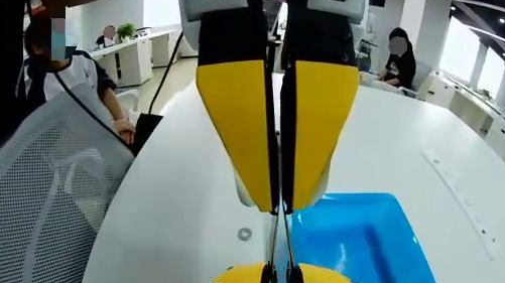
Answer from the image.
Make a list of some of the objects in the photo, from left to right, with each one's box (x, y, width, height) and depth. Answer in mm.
metal nut: [238, 228, 14, 14]; 220 mm
gray mesh chair: [412, 61, 20, 37]; 1720 mm

